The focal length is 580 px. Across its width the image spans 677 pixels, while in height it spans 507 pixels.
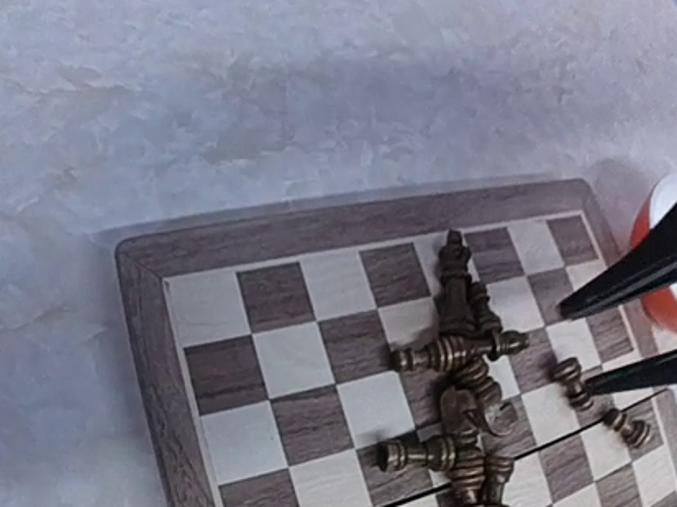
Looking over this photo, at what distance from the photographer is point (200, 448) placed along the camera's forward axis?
223 millimetres

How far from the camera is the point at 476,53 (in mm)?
410

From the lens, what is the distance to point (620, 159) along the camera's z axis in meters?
0.413

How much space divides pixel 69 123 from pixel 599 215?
0.322 meters

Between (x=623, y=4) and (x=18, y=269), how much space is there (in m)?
0.602

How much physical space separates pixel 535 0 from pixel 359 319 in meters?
0.369

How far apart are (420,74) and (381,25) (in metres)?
0.049

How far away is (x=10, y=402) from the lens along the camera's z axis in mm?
228

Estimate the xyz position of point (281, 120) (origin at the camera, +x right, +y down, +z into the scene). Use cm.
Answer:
(-3.3, -7.8, 33.2)

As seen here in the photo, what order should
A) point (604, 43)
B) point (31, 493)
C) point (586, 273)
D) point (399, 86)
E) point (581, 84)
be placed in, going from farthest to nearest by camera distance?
point (604, 43) > point (581, 84) > point (399, 86) > point (586, 273) > point (31, 493)

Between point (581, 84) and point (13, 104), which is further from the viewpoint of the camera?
point (581, 84)

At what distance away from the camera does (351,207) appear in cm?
29.2

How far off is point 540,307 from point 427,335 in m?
0.073

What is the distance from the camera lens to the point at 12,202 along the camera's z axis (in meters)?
0.266

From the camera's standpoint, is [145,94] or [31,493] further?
[145,94]

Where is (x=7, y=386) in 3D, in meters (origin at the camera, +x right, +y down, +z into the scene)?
(-0.152, 0.060, 0.231)

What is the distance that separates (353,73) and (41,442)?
28.2 cm

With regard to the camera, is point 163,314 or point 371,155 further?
point 371,155

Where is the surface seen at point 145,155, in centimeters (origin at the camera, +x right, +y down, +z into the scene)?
(-10.4, -5.4, 29.8)

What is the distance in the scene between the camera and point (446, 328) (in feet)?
0.869

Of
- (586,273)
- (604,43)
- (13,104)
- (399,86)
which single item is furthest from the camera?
(604,43)

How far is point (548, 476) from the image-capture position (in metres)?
0.262

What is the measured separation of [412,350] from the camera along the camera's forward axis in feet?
0.855
